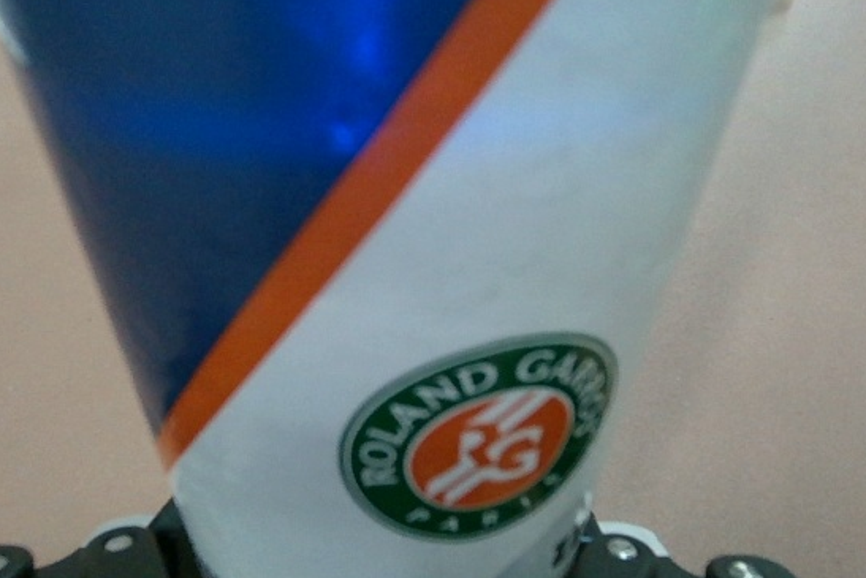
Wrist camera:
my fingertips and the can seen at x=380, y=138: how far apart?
Estimated at 0.130 m.
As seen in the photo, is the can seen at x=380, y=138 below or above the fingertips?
In the photo, the can seen at x=380, y=138 is above the fingertips.
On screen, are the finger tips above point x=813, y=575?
Yes.
